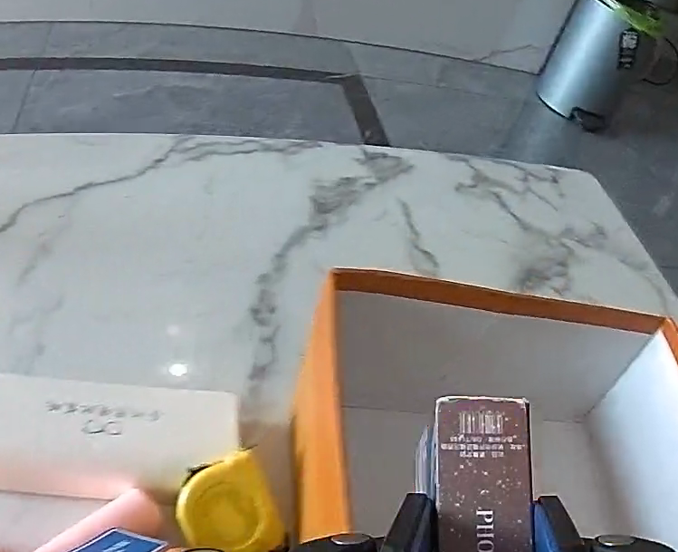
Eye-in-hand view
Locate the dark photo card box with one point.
(486, 524)
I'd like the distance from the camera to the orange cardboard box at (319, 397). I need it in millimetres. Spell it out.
Two hundred ninety-nine millimetres.
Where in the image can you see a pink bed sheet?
Not in this picture.
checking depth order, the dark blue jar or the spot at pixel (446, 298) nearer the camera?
Not found.
